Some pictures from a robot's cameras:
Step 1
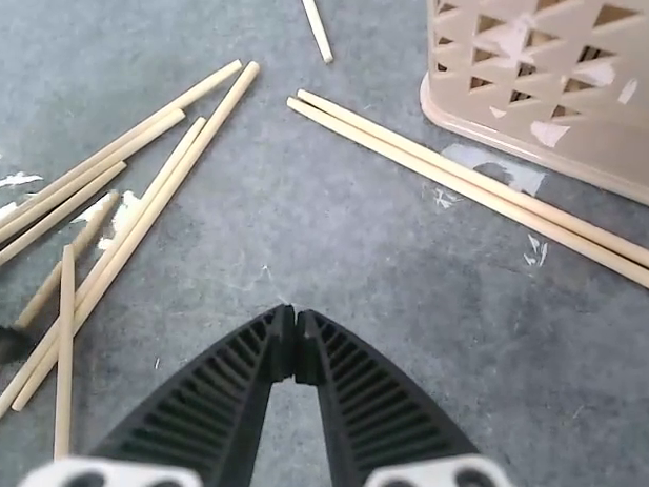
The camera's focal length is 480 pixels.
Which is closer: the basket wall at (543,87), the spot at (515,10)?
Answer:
spot at (515,10)
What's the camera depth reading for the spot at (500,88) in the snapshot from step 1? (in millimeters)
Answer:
172
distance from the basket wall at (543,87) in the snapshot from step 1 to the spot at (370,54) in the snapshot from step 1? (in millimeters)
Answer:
95
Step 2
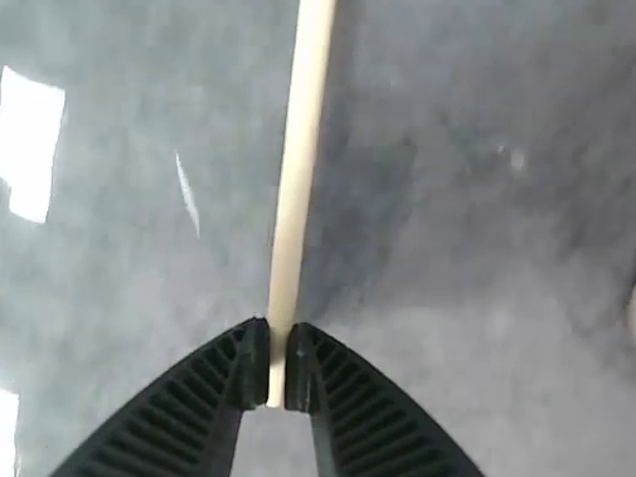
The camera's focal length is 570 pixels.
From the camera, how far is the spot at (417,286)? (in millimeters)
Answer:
129
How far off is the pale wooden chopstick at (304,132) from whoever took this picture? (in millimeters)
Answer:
109
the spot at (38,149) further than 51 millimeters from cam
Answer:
yes
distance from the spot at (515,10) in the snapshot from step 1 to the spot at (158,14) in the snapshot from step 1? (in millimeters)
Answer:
205
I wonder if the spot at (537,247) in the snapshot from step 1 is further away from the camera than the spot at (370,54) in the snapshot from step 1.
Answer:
no
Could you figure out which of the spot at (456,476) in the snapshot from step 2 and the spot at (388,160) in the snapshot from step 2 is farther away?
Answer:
spot at (388,160) in the snapshot from step 2
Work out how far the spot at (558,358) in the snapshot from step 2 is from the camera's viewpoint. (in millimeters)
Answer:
139
